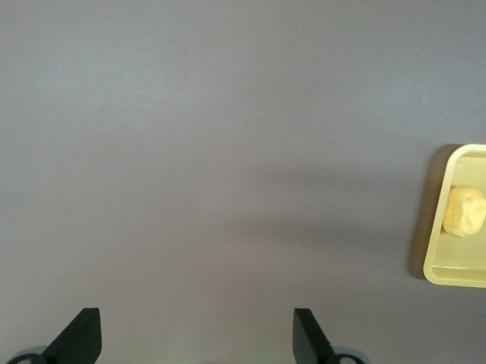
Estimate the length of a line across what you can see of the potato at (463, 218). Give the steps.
Physical size ≈ 9.1 cm
Edge pixels: (460, 236), (471, 187)
Apparent size = sqrt((471 - 460)^2 + (236 - 187)^2) = 50 px
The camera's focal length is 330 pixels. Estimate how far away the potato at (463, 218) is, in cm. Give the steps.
Distance from the camera = focal length * physical size / apparent size = 330 * 9.1 / 50 = 60.1 cm
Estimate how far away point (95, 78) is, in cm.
58.9
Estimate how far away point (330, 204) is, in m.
0.615
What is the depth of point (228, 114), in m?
0.588
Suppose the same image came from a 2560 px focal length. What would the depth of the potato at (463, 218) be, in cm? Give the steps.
Distance from the camera = focal length * physical size / apparent size = 2560 * 9.1 / 50 = 465.9 cm
